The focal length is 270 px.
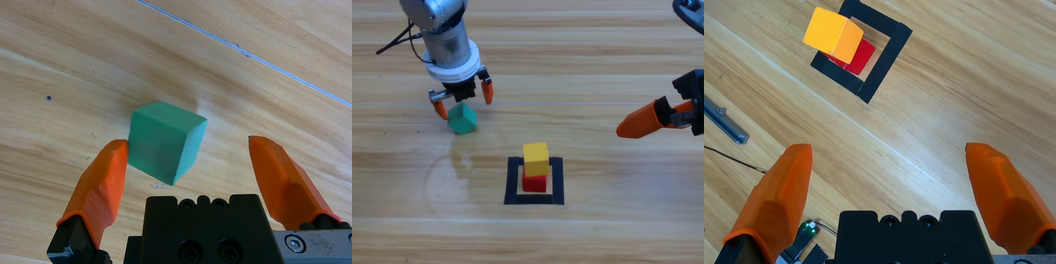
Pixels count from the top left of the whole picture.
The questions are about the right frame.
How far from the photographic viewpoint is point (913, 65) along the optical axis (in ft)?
1.038

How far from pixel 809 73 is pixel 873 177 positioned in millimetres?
167

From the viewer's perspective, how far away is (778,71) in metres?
0.383

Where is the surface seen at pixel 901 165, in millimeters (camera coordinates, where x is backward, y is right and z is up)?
(-323, 26, -41)

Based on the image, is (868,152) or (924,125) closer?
(924,125)

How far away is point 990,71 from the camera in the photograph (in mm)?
288

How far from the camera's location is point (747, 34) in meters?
0.402

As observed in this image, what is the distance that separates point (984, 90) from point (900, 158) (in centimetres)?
12.2

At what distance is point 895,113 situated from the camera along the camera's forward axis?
0.325 meters

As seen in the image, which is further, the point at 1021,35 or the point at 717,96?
the point at 717,96

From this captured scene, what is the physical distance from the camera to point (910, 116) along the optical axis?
0.318 m

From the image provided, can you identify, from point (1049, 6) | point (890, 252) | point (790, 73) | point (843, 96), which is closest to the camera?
point (890, 252)

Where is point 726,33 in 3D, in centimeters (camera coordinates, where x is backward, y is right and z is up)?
(-41.6, -24.0, 15.4)

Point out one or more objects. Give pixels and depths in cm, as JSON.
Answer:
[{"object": "yellow cube", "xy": [833, 30], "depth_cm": 26.0}]

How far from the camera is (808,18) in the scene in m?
0.365

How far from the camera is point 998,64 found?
0.935 ft

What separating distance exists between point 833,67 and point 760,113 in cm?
13.7

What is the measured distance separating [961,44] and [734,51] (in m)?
0.336
